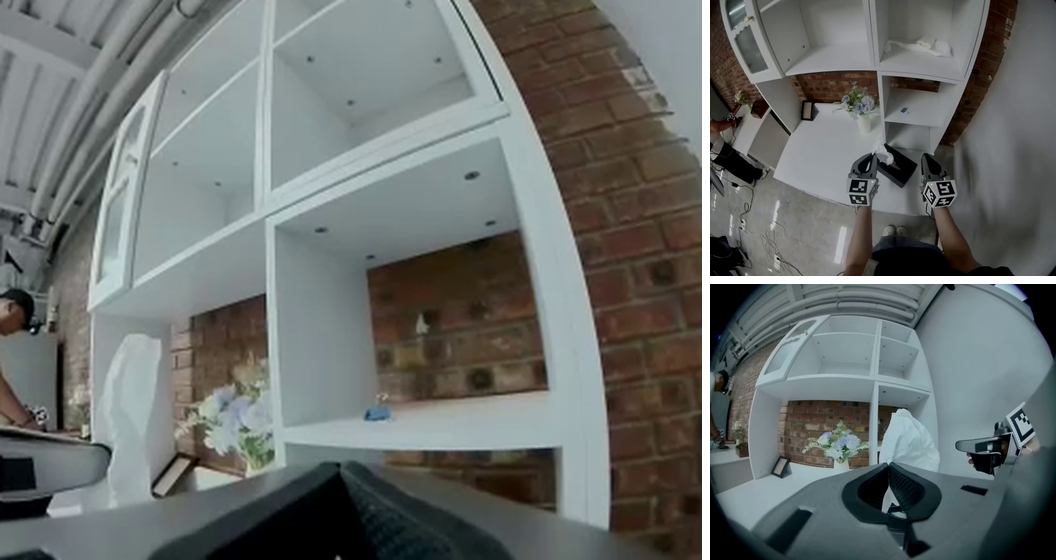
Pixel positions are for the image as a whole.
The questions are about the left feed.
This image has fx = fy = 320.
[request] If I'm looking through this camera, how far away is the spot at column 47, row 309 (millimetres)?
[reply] ~2259 mm.
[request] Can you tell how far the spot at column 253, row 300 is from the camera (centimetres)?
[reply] ~80.5 cm.
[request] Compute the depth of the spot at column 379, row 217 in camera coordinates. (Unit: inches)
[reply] ~14.5 in.
